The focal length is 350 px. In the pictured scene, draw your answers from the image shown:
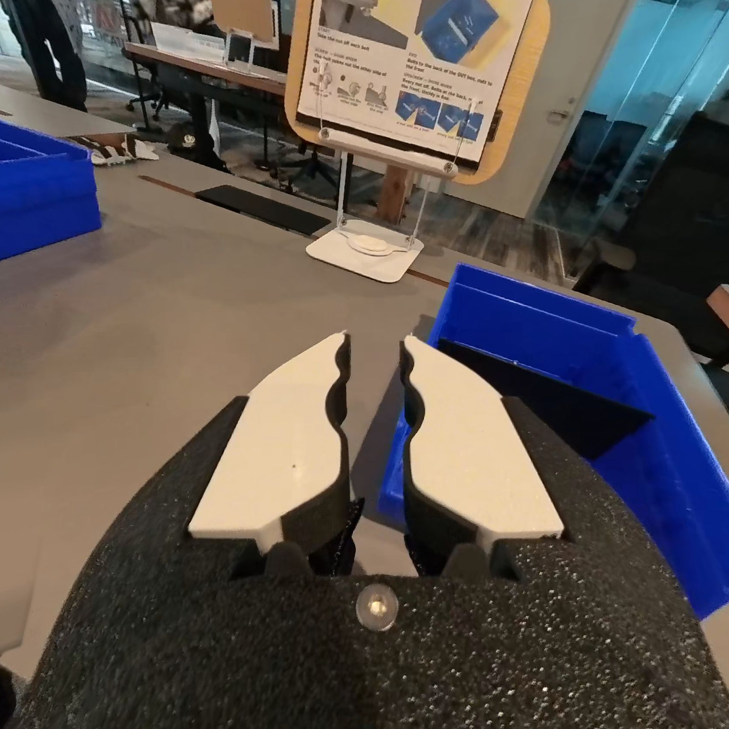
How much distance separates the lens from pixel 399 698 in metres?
0.040

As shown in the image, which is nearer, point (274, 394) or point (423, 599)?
point (423, 599)

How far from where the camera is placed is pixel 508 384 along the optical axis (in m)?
0.326

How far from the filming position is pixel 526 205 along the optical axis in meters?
3.481

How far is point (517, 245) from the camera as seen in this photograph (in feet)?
9.596

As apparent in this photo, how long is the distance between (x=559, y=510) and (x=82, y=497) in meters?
0.302

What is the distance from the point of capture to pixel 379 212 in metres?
2.692

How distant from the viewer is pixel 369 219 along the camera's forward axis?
267.8 centimetres

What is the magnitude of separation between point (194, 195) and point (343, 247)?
320mm

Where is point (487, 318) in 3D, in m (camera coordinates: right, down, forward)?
(0.157, -0.059, 0.437)

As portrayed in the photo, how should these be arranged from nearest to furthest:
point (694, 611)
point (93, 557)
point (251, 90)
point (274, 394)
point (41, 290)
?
point (93, 557), point (274, 394), point (694, 611), point (41, 290), point (251, 90)

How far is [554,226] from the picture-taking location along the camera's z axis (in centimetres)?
353.9

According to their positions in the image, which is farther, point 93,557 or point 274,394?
point 274,394

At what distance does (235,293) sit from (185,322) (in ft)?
0.271

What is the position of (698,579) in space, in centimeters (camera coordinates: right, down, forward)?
(20.9, 13.4, 20.9)

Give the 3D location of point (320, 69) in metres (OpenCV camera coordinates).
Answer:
(-0.062, -0.422, 0.505)

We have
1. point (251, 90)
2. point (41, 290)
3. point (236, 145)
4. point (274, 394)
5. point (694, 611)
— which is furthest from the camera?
point (236, 145)

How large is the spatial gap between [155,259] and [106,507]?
0.361 m

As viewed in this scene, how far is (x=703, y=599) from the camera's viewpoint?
203mm

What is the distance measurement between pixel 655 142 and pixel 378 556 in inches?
176.45

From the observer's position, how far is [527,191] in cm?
340.9

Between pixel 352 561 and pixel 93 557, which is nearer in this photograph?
pixel 93 557
